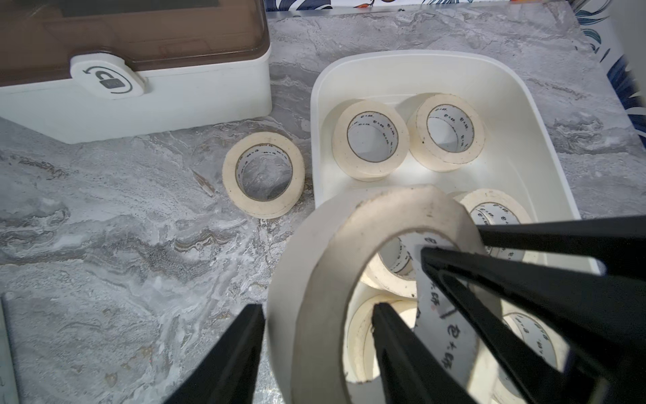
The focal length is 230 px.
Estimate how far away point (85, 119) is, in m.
0.285
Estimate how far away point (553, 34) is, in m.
0.486
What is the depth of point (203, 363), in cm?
6.5
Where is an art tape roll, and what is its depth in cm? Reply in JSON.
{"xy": [263, 143], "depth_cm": 33.0}
